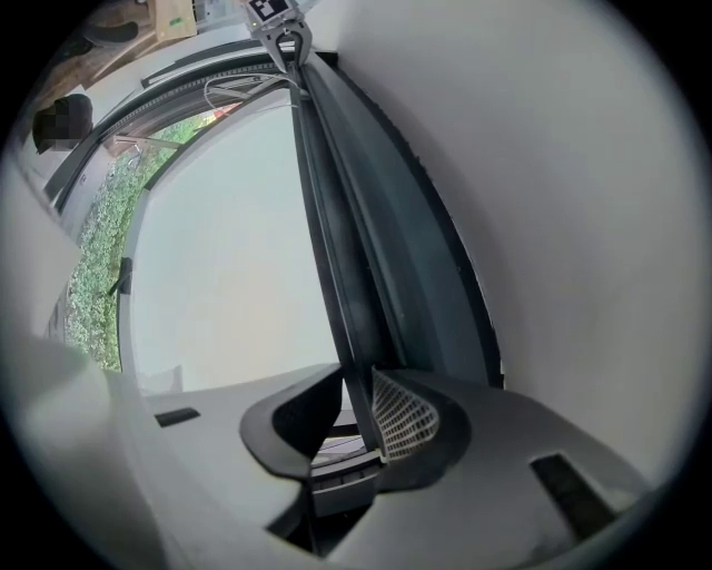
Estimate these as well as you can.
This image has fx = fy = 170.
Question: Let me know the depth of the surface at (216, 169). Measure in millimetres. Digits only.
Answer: 315

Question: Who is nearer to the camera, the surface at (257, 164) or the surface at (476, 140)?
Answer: surface at (476, 140)

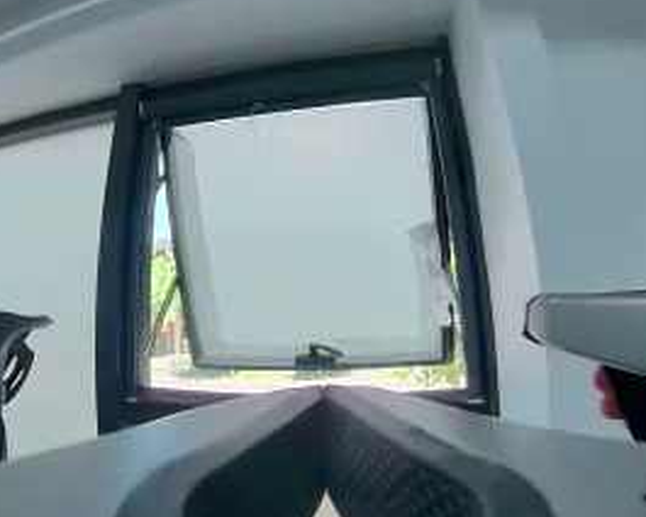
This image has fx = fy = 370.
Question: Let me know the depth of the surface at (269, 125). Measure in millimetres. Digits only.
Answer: 1020

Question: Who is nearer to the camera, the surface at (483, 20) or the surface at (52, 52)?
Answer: surface at (483, 20)

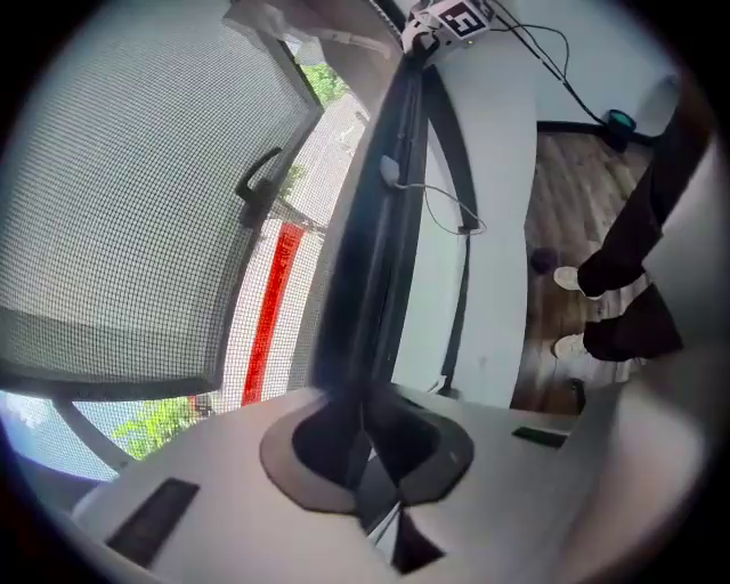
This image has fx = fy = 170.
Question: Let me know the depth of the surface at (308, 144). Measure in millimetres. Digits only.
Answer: 361

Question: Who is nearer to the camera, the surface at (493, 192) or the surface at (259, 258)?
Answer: surface at (259, 258)

